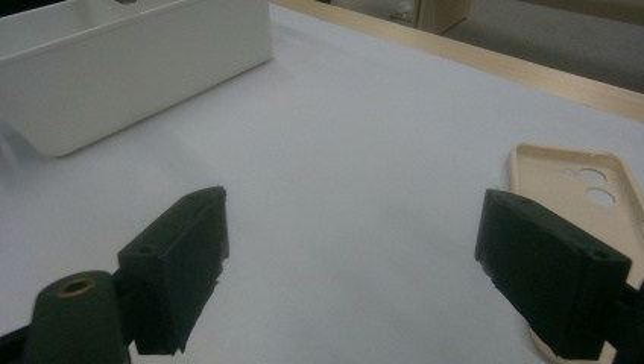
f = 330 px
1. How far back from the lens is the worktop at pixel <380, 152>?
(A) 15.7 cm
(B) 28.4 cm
B
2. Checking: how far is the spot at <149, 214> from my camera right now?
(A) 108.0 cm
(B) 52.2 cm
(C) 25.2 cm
C
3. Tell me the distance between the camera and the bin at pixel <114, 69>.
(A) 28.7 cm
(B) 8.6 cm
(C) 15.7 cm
A
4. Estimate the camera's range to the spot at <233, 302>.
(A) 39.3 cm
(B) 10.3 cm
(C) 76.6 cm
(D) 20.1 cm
D
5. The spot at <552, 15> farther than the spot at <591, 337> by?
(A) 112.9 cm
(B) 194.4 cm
B
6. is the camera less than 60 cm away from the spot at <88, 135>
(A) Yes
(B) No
A
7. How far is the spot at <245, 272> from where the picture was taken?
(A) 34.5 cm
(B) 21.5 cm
B
